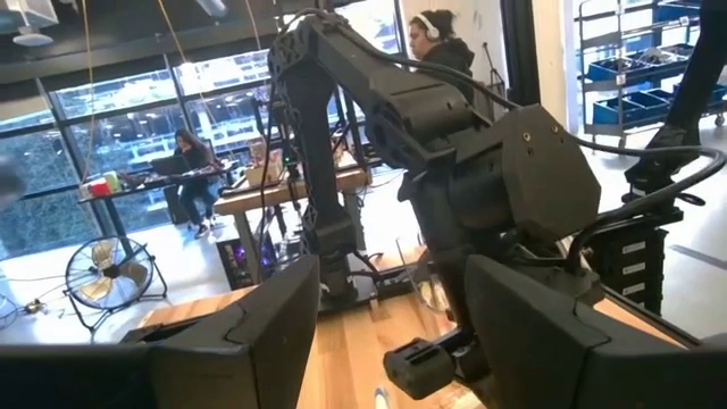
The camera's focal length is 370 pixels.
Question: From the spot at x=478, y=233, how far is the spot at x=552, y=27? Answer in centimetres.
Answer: 430.5

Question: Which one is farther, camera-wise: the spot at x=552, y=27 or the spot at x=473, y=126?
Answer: spot at x=552, y=27

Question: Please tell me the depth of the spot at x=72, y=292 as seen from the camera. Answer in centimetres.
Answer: 275.3

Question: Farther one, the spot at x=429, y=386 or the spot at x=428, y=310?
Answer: spot at x=428, y=310

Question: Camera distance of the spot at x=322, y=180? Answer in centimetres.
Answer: 53.7

